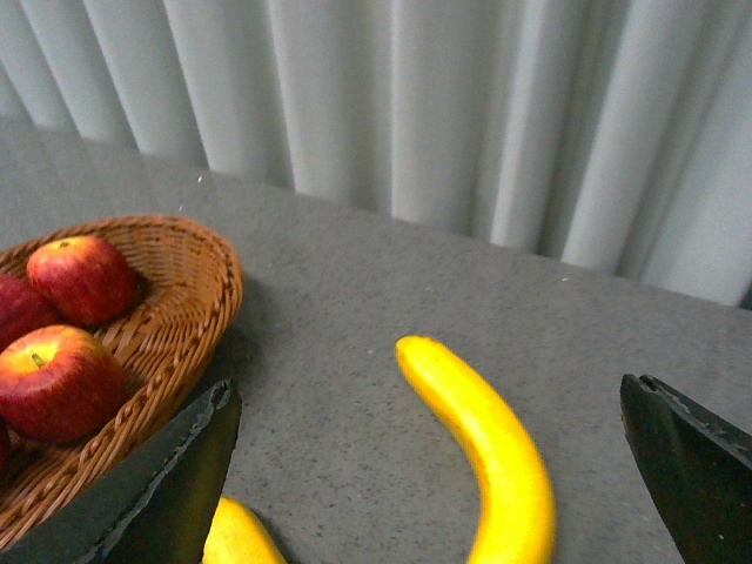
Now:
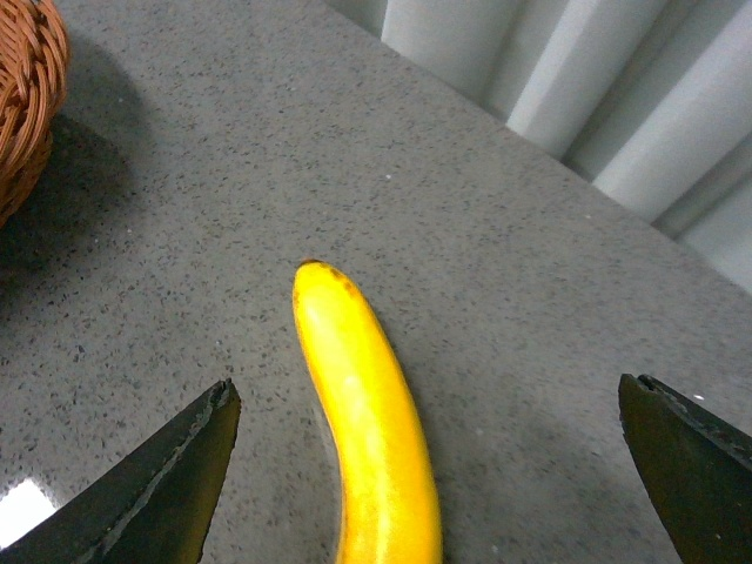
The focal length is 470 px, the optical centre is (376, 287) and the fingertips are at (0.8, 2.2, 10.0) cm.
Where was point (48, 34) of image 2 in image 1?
[234, 269]
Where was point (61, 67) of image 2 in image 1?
[240, 284]
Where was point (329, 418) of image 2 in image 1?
[445, 422]
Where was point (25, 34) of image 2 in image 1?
[219, 277]
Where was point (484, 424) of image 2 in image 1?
[546, 410]
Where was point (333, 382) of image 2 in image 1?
[442, 391]
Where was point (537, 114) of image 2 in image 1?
[508, 229]
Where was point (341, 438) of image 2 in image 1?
[458, 430]
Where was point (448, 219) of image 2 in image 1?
[475, 302]
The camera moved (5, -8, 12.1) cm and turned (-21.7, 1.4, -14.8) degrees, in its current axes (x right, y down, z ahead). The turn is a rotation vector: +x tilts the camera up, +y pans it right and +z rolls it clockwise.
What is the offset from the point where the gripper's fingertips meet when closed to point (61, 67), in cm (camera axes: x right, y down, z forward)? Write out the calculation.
In image 1: (240, 284)
Lens distortion: small
Corrected for the turn = (240, 284) rotated by (21.7, -1.4, 14.8) degrees = (244, 56)
Disparity in x = 244 - 61 = 183 px
Pixels from centre = 244 - 376 = -132 px
Depth = (focal length · move right - pixels from centre · move ahead) / disparity = (470 · 5 - (-132) · 12.1) / 183 = (2350 - (-1597.2)) / 183 = 3947.2 / 183 = 21.6 cm
Right of the camera ≈ -14.7 cm
Down from the camera ≈ -10.3 cm
From the fingertips = (right, down, depth) - fingertips = (-14.7, -10.3, 21.6) - (0.8, 2.2, 10.0) = (-15.5, -12.5, 11.6) cm
Would closing now pinch that exact spot? no
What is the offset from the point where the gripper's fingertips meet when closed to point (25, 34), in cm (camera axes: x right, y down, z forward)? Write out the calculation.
In image 1: (219, 277)
Lens distortion: small
Corrected for the turn = (219, 277) rotated by (21.7, -1.4, 14.8) degrees = (223, 41)
Disparity in x = 223 - 25 = 198 px
Pixels from centre = 223 - 376 = -153 px
Depth = (focal length · move right - pixels from centre · move ahead) / disparity = (470 · 5 - (-153) · 12.1) / 198 = (2350 - (-1851.3)) / 198 = 4201.3 / 198 = 21.2 cm
Right of the camera ≈ -16.0 cm
Down from the camera ≈ -11.6 cm
From the fingertips = (right, down, depth) - fingertips = (-16.0, -11.6, 21.2) - (0.8, 2.2, 10.0) = (-16.8, -13.8, 11.2) cm
Would closing now pinch that exact spot? no
